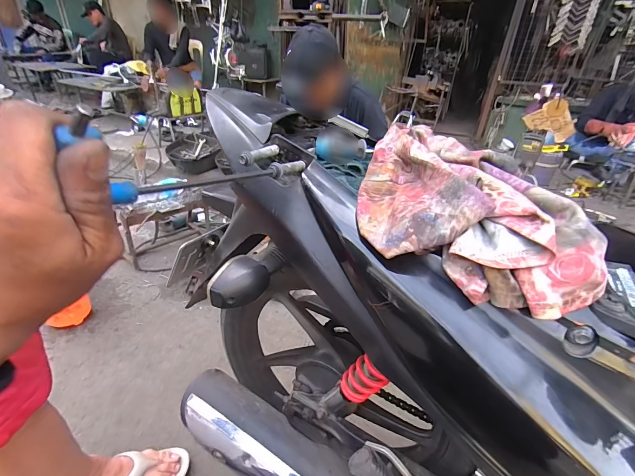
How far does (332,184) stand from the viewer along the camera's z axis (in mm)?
364

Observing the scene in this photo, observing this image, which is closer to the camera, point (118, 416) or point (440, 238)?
point (440, 238)

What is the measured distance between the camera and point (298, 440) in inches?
20.44

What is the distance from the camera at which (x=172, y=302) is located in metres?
1.280

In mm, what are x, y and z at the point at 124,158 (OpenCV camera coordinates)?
(-1463, -605, 2472)

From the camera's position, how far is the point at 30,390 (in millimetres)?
429

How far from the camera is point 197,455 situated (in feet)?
2.606

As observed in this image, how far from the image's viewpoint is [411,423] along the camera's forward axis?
0.593 metres

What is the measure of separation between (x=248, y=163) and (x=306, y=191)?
0.242 feet

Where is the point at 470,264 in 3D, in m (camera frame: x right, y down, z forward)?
(0.136, 0.024, 0.289)

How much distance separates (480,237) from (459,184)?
0.167ft

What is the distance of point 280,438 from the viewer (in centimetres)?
51.2

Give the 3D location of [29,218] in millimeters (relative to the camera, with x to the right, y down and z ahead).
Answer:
(-124, -8, 140)

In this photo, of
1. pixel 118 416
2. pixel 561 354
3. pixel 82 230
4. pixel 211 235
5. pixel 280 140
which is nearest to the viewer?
pixel 82 230

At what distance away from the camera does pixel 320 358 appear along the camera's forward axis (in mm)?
621

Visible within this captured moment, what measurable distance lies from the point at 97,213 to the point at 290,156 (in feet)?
0.912

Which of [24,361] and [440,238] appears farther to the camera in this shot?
[24,361]

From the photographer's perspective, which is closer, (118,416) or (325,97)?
(118,416)

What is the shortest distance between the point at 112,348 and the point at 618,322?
1219mm

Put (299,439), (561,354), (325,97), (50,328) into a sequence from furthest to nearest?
(325,97)
(50,328)
(299,439)
(561,354)

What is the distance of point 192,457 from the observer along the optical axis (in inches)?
31.15

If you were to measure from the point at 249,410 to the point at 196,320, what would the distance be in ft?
2.491

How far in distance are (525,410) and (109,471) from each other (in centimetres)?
81.8
